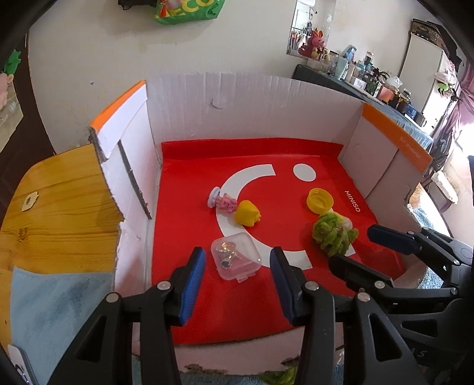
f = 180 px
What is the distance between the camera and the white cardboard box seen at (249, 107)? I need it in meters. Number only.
0.18

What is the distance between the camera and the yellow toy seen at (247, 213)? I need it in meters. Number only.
0.16

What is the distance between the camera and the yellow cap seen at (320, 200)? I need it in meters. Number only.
0.19

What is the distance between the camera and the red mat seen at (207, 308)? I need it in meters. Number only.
0.12

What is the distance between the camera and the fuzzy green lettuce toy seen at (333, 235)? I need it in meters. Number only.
0.14

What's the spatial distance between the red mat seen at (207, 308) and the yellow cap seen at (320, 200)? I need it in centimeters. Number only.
16

